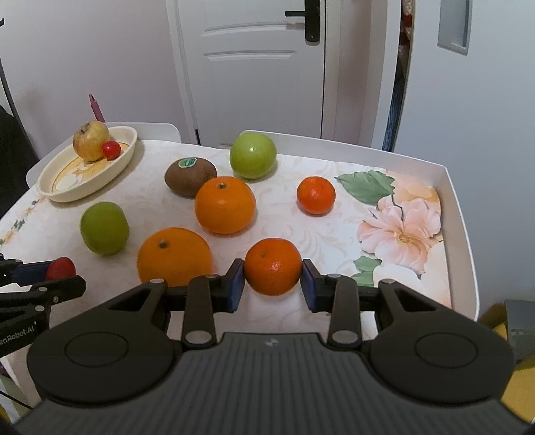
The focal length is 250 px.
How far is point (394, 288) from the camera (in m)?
0.08
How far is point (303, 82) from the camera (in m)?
1.06
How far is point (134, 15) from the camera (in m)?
0.78
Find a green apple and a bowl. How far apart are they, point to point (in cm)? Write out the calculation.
Green apple: pixel (253, 153), depth: about 27.3 cm
Bowl: pixel (67, 178), depth: about 32.5 cm
Offset across the image: about 33.3 cm
Depth offset = 32.5 - 27.3 = 5.2 cm
Straight-line distance = sqrt(offset across the image^2 + depth offset^2) = sqrt(33.3^2 + 5.2^2) = 33.7 cm
